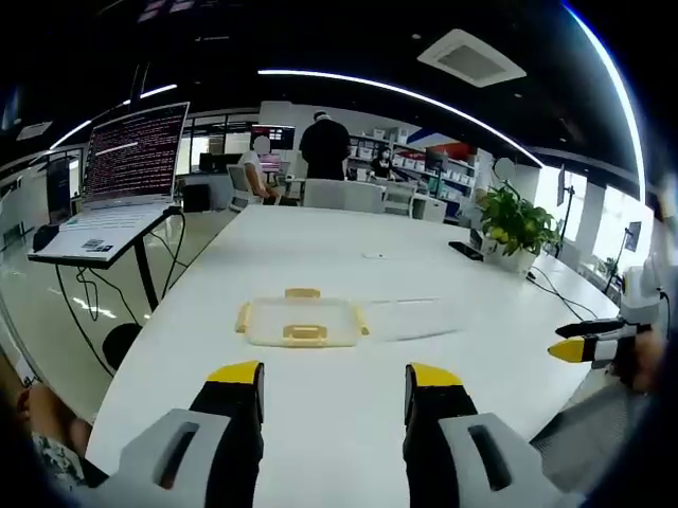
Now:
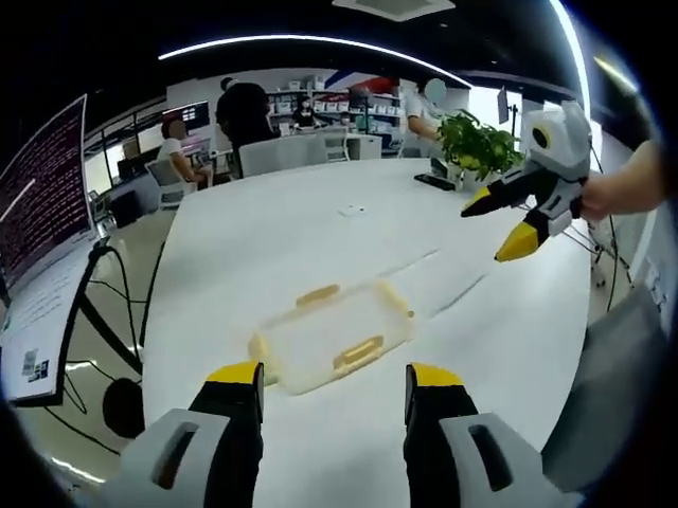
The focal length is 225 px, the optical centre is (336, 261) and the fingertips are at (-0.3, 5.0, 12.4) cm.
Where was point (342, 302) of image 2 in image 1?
[320, 306]
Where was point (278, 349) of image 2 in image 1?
[257, 317]
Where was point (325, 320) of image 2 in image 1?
[300, 312]
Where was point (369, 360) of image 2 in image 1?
[312, 344]
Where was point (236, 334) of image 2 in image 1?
[236, 301]
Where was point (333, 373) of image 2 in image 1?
[282, 339]
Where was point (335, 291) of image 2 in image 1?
[316, 295]
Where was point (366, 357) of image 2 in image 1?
[310, 339]
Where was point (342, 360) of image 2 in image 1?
[290, 332]
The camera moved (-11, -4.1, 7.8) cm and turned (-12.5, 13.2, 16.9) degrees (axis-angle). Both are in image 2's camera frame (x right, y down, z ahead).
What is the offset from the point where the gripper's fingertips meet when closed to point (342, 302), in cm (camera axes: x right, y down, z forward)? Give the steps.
Match in image 1: (320, 306)
Lens distortion: small
Without the rotation = (320, 306) rotated by (12.5, -13.2, -16.9) degrees = (275, 268)
Disparity in x = 275 − 342 = -67 px
Pixels from centre = 275 − 336 = -61 px
Depth = (focal length × move right − pixels from centre × move ahead) / disparity = (225 × (-11) − (-61) × 7.8) / (-67) = (-2475 − (-475.8)) / (-67) = -1999.2 / (-67) = 29.8 cm
Right of the camera = (x − centre x) × depth / focal length = (342 − 336) × 29.8 / 225 = 0.8 cm
Down from the camera = (y − centre y) × depth / focal length = (302 − 261) × 29.8 / 225 = 5.4 cm
From the fingertips = (right, down, depth) − fingertips = (0.8, 5.4, 29.8) − (-0.3, 5.0, 12.4) = (1.1, 0.4, 17.4) cm
Between the fingers? no
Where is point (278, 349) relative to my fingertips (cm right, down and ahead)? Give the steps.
Match in image 1: (257, 317)
Lens distortion: small
Without the rotation = (257, 317) rotated by (12.5, -13.2, -16.9) degrees = (213, 300)
Disparity in x = 213 − 278 = -65 px
Pixels from centre = 213 − 336 = -123 px
Depth = (focal length × move right − pixels from centre × move ahead) / disparity = (225 × (-11) − (-123) × 7.8) / (-65) = (-2475 − (-959.4)) / (-65) = -1515.6 / (-65) = 23.3 cm
Right of the camera ≈ -6.5 cm
Down from the camera ≈ 9.9 cm
From the fingertips = (right, down, depth) − fingertips = (-6.5, 9.9, 23.3) − (-0.3, 5.0, 12.4) = (-6.2, 4.9, 10.9) cm
Between the fingers? no
